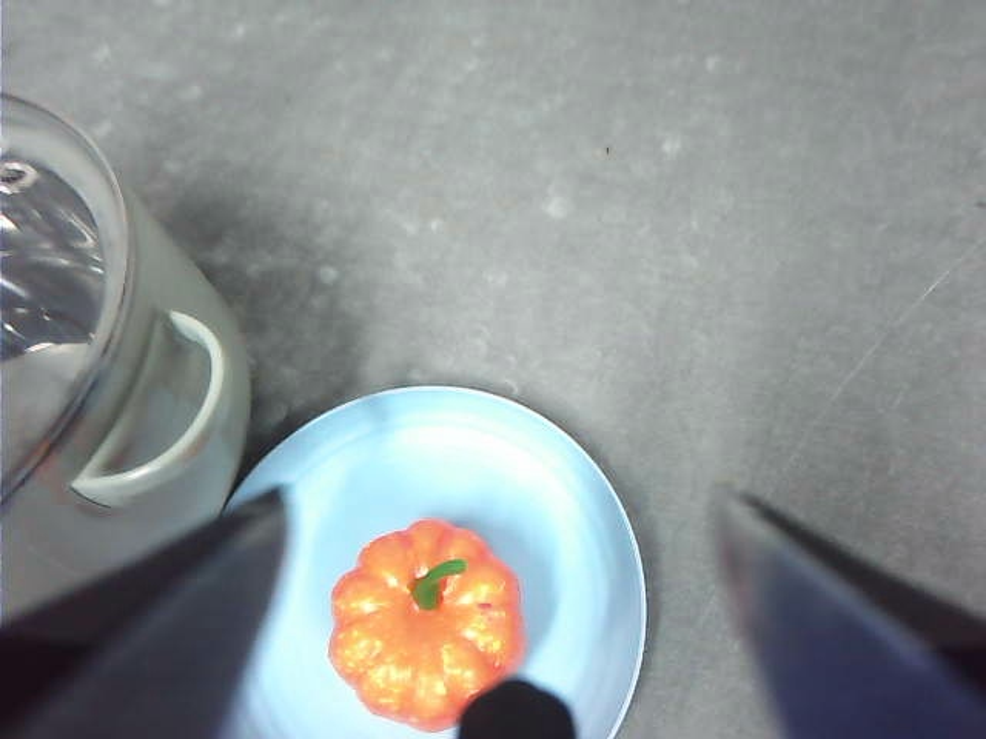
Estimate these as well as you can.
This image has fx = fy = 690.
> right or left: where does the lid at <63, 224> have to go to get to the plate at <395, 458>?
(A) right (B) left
(A)
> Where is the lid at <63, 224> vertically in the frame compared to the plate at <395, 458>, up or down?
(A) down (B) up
(B)
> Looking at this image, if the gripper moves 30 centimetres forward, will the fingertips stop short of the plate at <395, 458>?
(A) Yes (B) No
(B)
